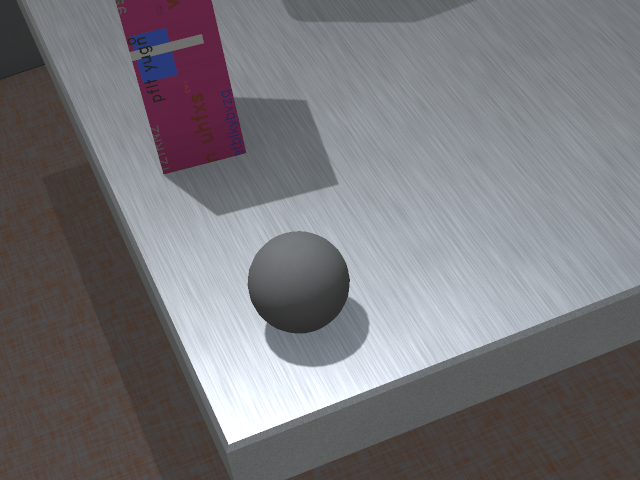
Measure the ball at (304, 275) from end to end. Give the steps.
Actual size ≈ 3.9 cm
Endpoints: (263, 318), (334, 246)
Size in pixels = sqrt((334 - 263)^2 + (318 - 246)^2) = 101 px
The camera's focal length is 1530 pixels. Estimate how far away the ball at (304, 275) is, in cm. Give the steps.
Distance from the camera = focal length * actual size / size in pixels = 1530 * 3.9 / 101 = 59.1 cm
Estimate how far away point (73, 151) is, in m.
2.13
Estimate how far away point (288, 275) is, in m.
0.58
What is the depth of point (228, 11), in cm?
78.8
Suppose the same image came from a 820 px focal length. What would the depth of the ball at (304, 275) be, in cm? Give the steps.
Distance from the camera = focal length * actual size / size in pixels = 820 * 3.9 / 101 = 31.7 cm
